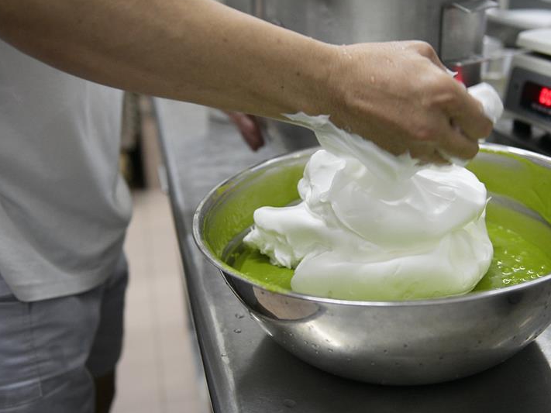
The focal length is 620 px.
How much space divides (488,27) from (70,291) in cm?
155

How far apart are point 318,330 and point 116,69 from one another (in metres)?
0.38

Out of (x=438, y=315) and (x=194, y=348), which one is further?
(x=194, y=348)

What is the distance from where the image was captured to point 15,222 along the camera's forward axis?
1101mm

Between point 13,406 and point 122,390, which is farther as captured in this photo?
point 122,390

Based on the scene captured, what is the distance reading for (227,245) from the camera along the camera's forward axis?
1.03 meters

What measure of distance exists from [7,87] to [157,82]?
428mm

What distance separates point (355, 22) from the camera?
47.5 inches

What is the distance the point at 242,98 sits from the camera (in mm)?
741

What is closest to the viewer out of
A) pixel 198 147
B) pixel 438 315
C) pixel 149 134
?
pixel 438 315

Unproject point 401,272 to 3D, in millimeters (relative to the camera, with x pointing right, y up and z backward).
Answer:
(160, -84, -780)

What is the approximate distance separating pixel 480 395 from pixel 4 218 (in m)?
0.81

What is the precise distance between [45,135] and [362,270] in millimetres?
626

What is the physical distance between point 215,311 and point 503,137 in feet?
2.37

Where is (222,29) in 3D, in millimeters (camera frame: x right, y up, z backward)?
(-60, 199, -695)

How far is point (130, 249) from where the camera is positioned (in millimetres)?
3329

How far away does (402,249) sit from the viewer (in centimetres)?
81

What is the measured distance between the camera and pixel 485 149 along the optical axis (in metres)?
1.07

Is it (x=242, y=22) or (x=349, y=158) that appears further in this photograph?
(x=349, y=158)

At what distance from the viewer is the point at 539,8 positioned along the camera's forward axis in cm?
234

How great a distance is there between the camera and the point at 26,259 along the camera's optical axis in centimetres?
109

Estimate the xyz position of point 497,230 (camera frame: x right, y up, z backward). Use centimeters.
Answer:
(38, -4, -106)

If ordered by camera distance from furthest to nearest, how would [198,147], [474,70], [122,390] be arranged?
[122,390]
[198,147]
[474,70]
